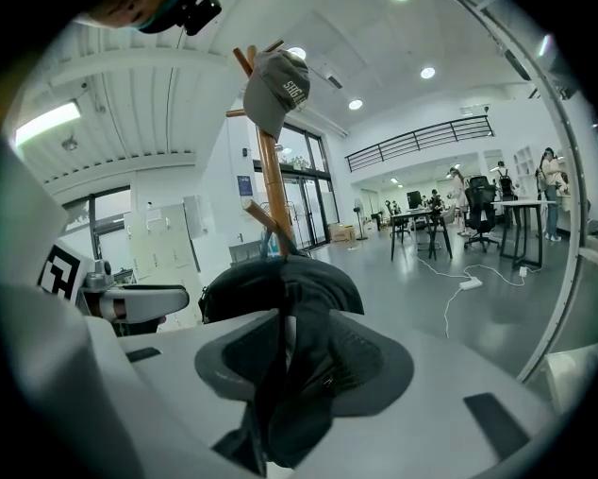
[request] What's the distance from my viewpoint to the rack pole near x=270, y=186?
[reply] 25.0 cm
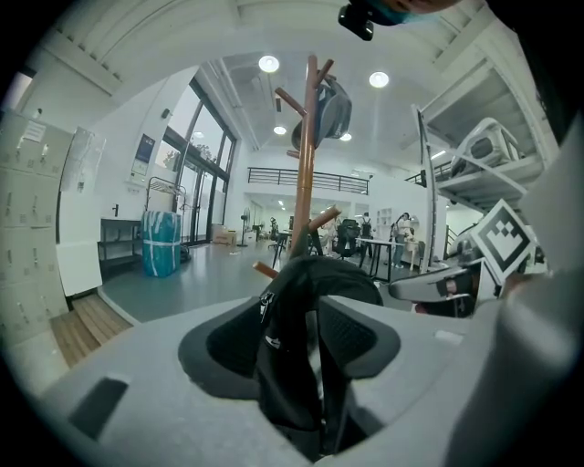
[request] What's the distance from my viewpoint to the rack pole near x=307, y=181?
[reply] 27.6 cm
